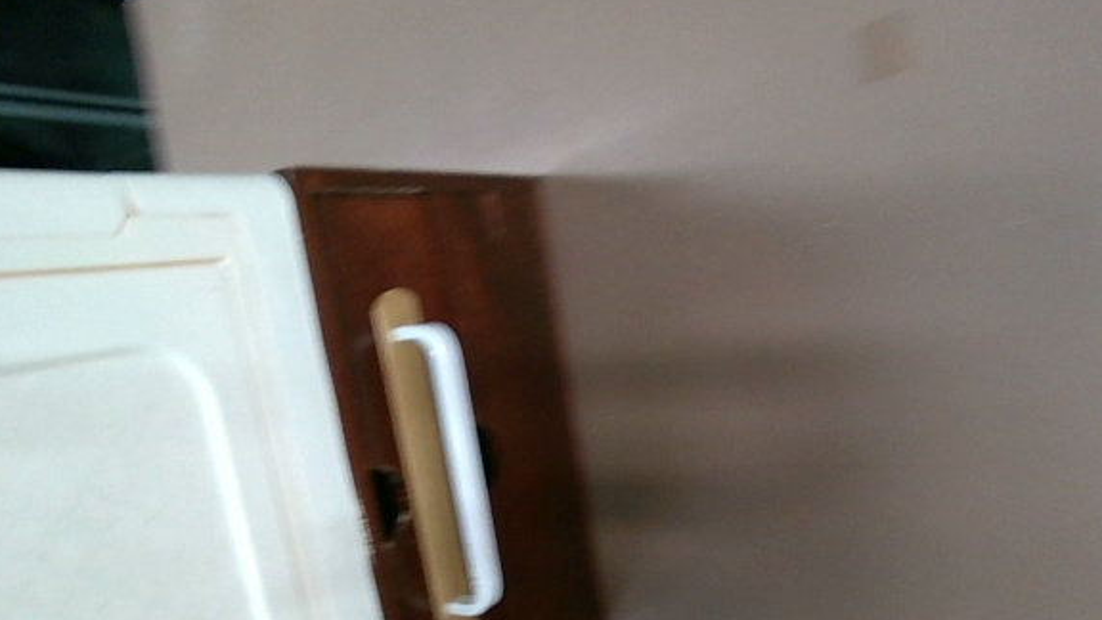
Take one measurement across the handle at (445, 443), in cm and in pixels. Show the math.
Actual size ~ 16.3 cm
Edge pixels: (422, 324), (479, 613)
Size in the image = sqrt((479 - 422)**2 + (613 - 324)**2) = 295 px
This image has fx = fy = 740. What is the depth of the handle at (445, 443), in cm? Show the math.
Distance = focal length * actual size / size in the image = 740 * 16.3 / 295 = 40.9 cm
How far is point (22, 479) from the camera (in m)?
0.262
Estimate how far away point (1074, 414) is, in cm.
36.7
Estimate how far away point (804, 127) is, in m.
0.401
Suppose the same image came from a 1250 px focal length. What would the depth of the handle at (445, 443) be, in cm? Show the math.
Distance = focal length * actual size / size in the image = 1250 * 16.3 / 295 = 69.1 cm
